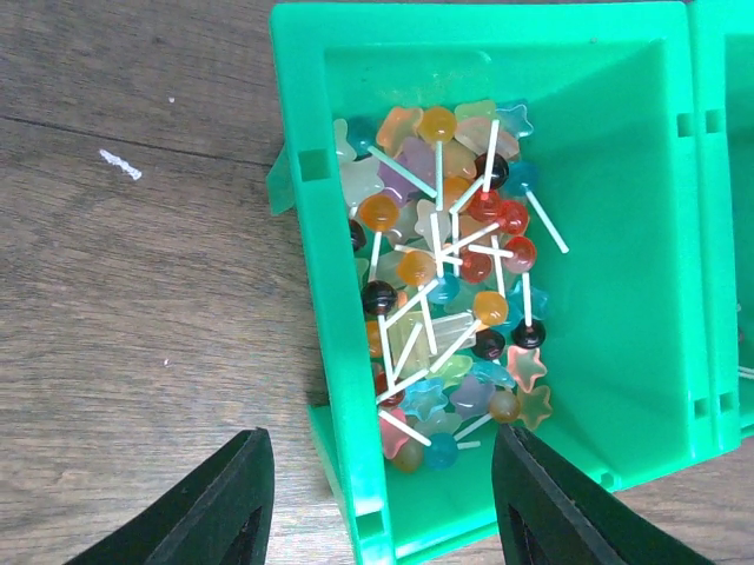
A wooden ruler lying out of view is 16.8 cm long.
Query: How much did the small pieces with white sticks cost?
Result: Can't tell from the photo
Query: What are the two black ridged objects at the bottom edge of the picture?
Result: Gripper fingers
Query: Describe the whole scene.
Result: A green plastic bin sits on a grey-brown wood-grain surface, with part of another green bin beside it on the right. Inside the main bin is a pile of small, colourful, translucent pieces, including star shapes and round balls on white sticks. Two black gripper fingers reach in from the bottom of the view.
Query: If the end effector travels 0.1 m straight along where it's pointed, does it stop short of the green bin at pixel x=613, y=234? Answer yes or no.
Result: No.
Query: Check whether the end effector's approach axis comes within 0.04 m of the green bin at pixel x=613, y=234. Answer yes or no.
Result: No.
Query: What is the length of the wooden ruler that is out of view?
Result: The wooden ruler is 16.8 cm long.
